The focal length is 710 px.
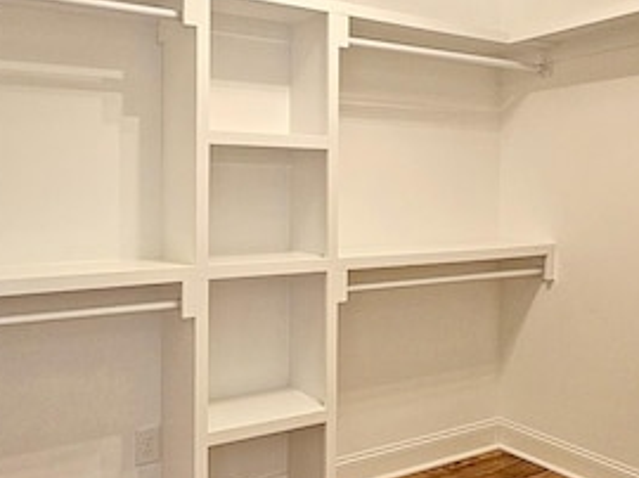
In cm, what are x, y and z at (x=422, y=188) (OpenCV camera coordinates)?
(46, -22, 329)

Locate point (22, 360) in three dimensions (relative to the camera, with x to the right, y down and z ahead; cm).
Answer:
(-98, 41, 229)

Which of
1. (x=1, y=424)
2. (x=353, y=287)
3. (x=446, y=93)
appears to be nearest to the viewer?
(x=1, y=424)

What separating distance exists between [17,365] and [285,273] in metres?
0.95

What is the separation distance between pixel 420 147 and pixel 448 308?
77cm

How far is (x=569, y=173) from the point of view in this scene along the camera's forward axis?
3.26 metres

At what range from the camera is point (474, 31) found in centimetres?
308

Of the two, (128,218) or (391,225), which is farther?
(391,225)

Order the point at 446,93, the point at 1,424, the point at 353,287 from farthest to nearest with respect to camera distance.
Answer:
the point at 446,93, the point at 353,287, the point at 1,424

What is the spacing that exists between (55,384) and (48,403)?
67 mm

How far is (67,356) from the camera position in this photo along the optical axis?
7.78ft

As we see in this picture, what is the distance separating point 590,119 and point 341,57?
1111mm

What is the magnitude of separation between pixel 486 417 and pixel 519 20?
76.1 inches

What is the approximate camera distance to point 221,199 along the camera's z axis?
8.85 ft

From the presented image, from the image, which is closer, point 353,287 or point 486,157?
point 353,287

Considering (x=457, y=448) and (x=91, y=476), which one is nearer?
(x=91, y=476)

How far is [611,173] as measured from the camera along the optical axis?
3.09 m

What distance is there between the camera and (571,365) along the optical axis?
10.7 ft

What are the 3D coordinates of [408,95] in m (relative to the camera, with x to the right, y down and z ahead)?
(0.39, -0.63, 3.24)

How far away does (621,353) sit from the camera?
3.06 m

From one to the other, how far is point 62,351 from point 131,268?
1.35ft

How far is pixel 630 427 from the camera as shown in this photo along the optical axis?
3.01 metres

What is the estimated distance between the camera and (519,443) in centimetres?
349
